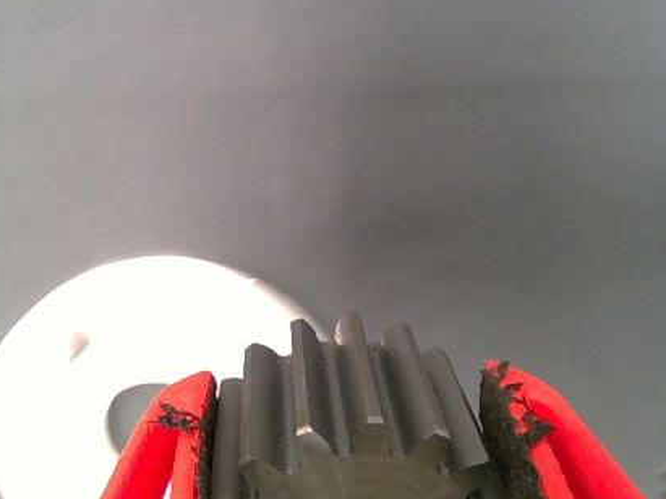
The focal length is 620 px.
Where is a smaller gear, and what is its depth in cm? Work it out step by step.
Location: (347, 490)
Endpoints: (214, 465), (495, 465)
Apparent size = 495 − 214 = 281 px
Physical size ≈ 3.7 cm
Depth = focal length × physical size / apparent size = 620 × 3.7 / 281 = 8.2 cm
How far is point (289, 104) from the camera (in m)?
0.207
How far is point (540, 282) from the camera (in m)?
0.227
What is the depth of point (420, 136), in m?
0.211
